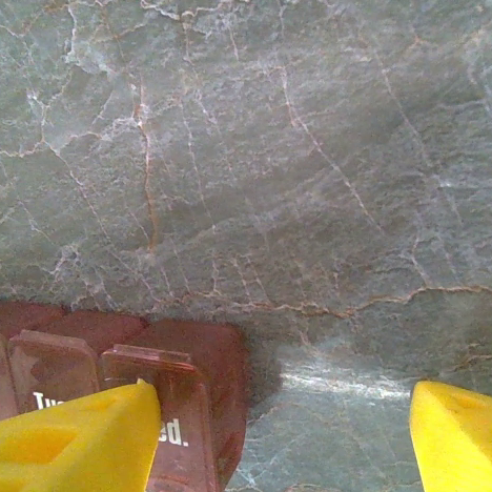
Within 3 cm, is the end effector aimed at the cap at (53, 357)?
No

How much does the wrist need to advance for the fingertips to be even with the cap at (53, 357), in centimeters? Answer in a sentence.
That'd be 0.9 cm.

